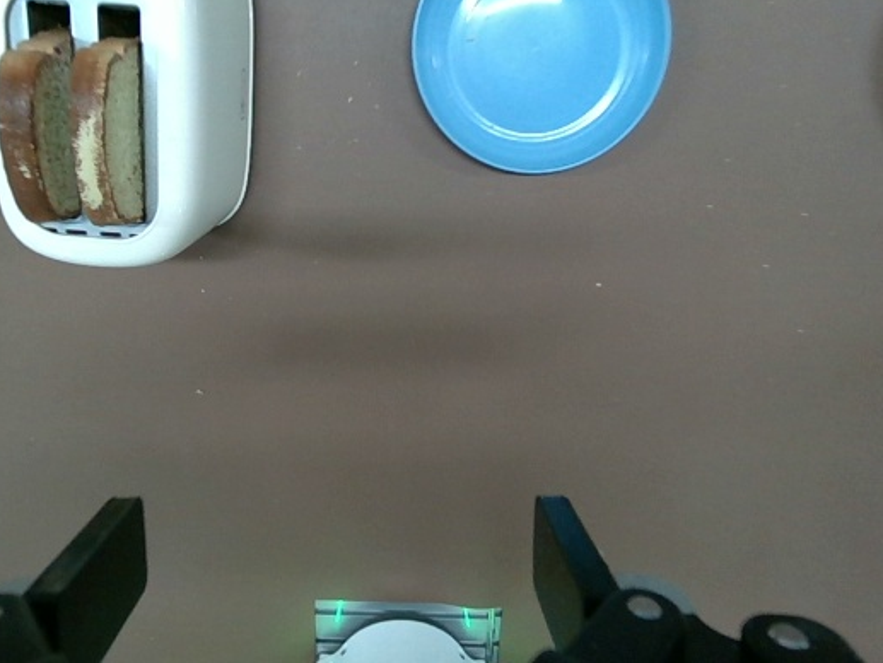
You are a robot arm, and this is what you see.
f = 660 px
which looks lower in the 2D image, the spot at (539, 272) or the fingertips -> The fingertips are lower in the 2D image.
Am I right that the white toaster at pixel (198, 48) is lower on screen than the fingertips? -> No.
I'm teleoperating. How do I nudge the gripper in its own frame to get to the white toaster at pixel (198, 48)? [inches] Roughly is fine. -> It needs 4in to the left, 7in up and 10in forward.
